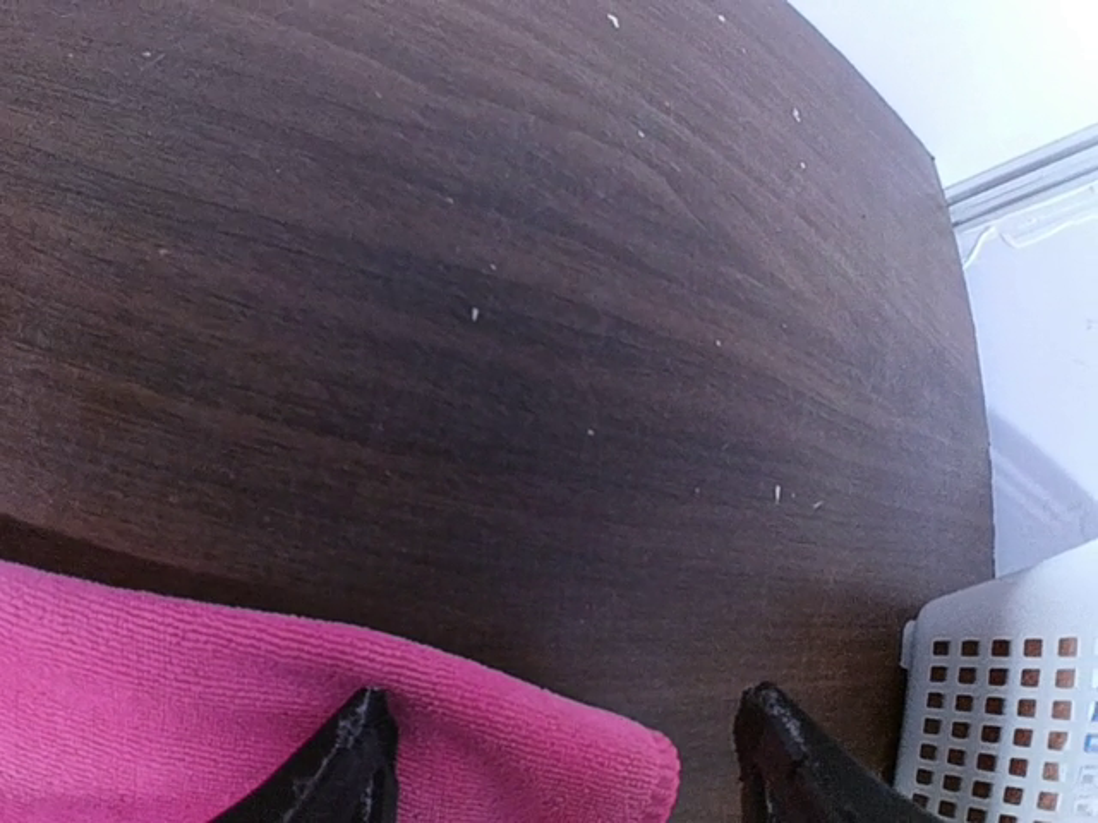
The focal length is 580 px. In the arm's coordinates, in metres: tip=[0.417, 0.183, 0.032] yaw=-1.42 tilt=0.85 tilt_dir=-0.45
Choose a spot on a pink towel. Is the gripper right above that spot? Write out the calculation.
Pink towel: at (150, 707)
Going straight down, the gripper lands at: (567, 719)
Error right in the picture ≈ -0.071 m
Error up in the picture ≈ 0.002 m
Picture right, in the arm's axes = (cos(yaw), sin(yaw)) = (cos(-1.42), sin(-1.42)) = (0.150, -0.989)
Picture up, in the arm's axes = (-sin(yaw), cos(yaw)) = (0.989, 0.150)
Move = error right × picture right + error up × picture up = -0.071 × (0.150, -0.989) + 0.002 × (0.989, 0.150) = (-0.009, 0.071) m
Target = tip + move = (0.417, 0.183) + (-0.009, 0.071) = (0.408, 0.254) m
Length of the move = √((-0.009)² + 0.071²) = 0.072 m
Lined up (within 0.02 m)? 0.072 ≥ 0.02, so no
